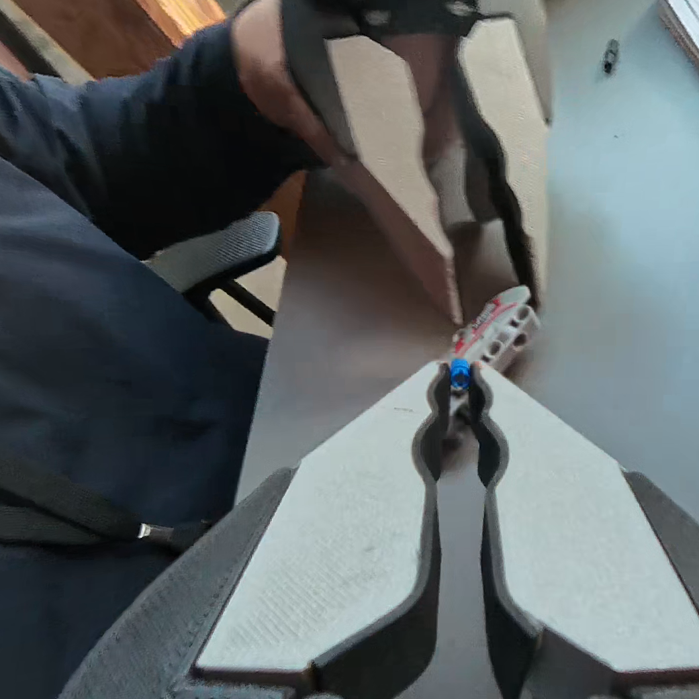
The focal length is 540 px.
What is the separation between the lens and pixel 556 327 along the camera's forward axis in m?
0.192

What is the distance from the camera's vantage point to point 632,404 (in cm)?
15.6

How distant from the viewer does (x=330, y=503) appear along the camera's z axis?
0.088m

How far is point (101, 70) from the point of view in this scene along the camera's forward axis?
999mm

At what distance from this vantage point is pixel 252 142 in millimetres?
348

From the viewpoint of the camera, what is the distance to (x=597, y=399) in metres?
0.164

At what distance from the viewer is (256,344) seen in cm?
40.1

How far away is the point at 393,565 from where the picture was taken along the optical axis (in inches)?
2.93
